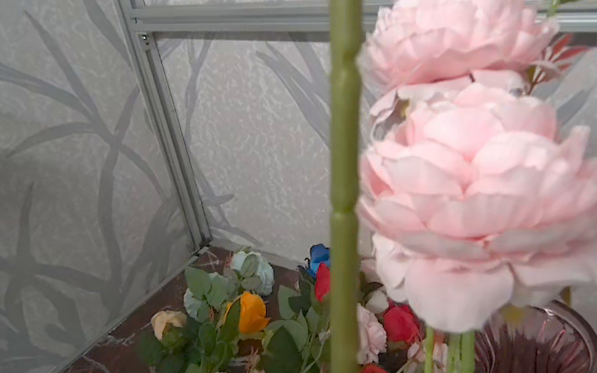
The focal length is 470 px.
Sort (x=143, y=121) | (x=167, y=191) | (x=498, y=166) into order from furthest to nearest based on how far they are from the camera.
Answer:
1. (x=167, y=191)
2. (x=143, y=121)
3. (x=498, y=166)

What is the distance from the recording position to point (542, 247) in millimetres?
110

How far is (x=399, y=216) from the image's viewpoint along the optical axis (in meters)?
0.123

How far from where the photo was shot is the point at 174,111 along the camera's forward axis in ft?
2.804

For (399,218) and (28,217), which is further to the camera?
(28,217)

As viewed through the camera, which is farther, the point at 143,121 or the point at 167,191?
the point at 167,191

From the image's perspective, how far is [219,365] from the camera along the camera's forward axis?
0.603 m

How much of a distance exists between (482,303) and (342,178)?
64 millimetres

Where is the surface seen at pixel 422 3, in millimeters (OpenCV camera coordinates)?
(46, -63, 172)

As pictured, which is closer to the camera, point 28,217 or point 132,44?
point 28,217

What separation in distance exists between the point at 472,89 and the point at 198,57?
2.254ft

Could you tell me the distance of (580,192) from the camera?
10.9 cm

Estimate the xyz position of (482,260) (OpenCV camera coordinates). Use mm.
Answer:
(47, 18, 114)

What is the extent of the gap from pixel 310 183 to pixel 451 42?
590 mm

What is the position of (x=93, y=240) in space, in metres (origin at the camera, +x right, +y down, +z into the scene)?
(-0.334, 0.085, 0.805)

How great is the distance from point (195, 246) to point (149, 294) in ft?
0.529

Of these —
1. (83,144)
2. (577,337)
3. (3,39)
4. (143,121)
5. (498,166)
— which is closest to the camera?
(498,166)

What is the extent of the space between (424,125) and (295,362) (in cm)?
45.7

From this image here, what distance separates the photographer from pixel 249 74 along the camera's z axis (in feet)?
2.365

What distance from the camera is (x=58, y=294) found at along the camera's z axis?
30.37 inches

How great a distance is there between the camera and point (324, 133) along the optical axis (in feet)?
2.254

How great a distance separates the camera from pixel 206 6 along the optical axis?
690 mm

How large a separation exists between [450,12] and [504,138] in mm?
69
